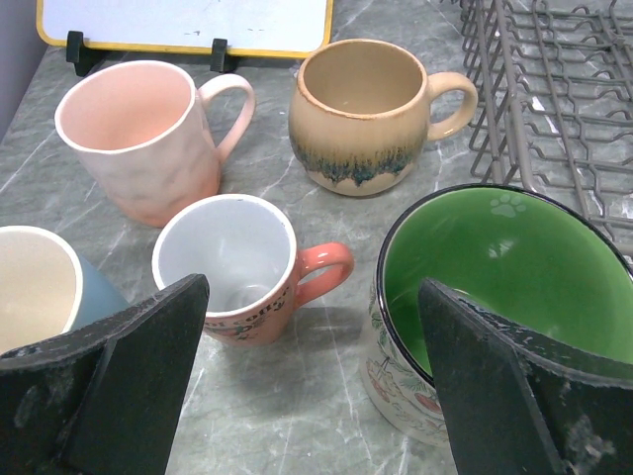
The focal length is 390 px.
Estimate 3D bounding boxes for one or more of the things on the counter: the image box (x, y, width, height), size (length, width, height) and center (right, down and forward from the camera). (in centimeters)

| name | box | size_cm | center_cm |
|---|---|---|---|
| beige ceramic mug | [289, 39, 189, 157] | [11.5, 9.4, 9.0] | [4.5, -7.3, 28.3] |

